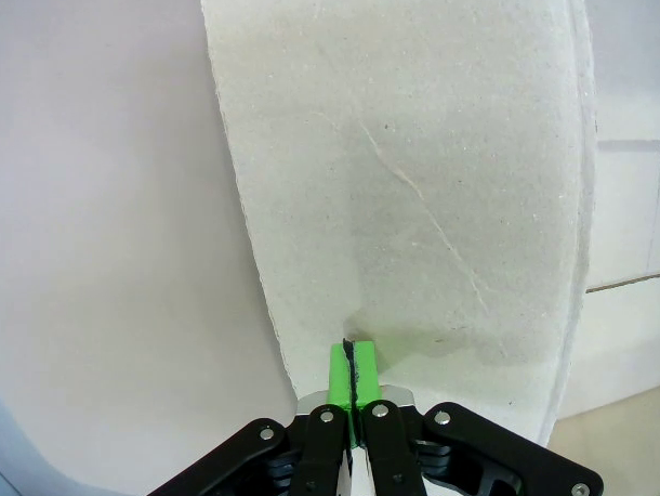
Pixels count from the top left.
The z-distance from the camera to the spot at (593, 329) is 222 millimetres.
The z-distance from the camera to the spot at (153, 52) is 170 millimetres.
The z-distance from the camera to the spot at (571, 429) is 245 millimetres.
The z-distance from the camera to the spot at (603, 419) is 243 millimetres.
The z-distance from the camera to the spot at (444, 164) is 119 millimetres.
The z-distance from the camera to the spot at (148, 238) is 212 millimetres.
